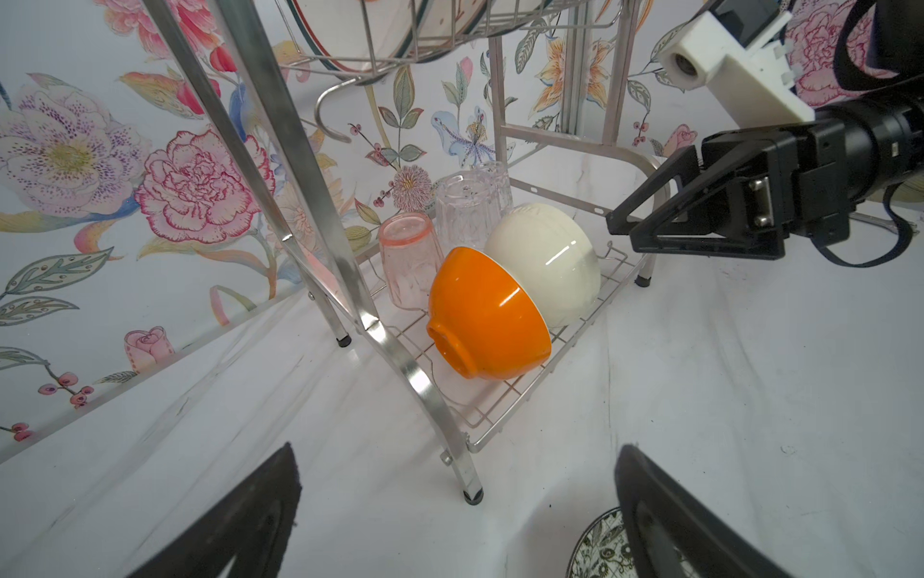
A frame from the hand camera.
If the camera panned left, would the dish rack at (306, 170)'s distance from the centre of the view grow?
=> no
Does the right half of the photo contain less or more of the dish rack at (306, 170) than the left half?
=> less
